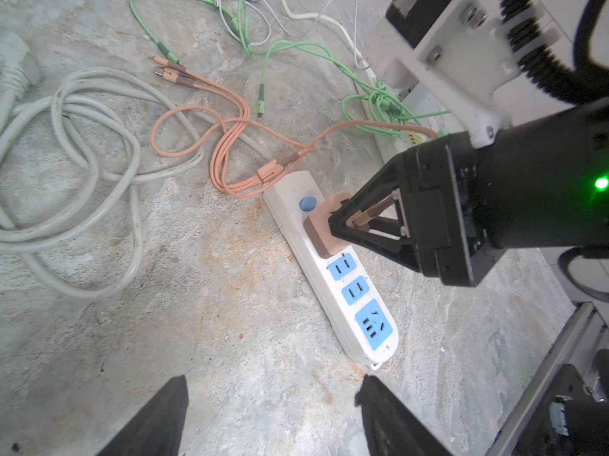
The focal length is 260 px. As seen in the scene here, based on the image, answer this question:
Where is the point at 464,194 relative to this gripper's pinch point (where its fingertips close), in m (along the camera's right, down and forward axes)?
(0.091, -0.070, 0.049)

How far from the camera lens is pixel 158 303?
0.18m

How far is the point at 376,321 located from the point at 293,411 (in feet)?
0.34

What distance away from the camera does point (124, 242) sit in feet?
0.60

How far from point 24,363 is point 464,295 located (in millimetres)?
447

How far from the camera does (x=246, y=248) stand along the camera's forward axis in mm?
232

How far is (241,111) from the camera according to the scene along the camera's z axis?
28.9 centimetres

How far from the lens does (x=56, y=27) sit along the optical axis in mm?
220

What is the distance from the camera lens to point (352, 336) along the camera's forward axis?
0.23 meters

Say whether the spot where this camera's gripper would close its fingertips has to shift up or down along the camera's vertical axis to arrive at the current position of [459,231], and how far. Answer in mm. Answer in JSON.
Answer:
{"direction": "up", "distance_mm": 52}

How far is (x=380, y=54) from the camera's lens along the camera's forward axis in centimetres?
17.3

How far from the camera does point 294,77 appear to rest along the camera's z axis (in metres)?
0.37

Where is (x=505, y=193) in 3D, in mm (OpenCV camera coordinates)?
(95, -15, 135)

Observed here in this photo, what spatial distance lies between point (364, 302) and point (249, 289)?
0.358 feet

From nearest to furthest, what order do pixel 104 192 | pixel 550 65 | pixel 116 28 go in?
1. pixel 550 65
2. pixel 104 192
3. pixel 116 28

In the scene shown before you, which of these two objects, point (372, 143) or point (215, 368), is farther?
point (372, 143)

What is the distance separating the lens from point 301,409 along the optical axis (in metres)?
0.20

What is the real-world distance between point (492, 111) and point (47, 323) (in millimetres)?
281

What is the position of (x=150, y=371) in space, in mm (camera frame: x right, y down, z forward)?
(-106, 93, 161)

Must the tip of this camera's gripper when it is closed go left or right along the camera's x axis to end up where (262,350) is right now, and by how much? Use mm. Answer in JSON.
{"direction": "left", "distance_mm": 25}

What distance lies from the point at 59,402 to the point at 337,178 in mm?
311

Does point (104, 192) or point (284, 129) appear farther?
point (284, 129)

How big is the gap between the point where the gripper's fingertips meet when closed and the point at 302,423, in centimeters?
14.2

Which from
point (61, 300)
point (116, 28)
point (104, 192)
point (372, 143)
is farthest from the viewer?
point (372, 143)

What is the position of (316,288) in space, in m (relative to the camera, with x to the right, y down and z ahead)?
(0.010, 0.055, 0.247)

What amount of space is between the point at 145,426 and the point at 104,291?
130 mm
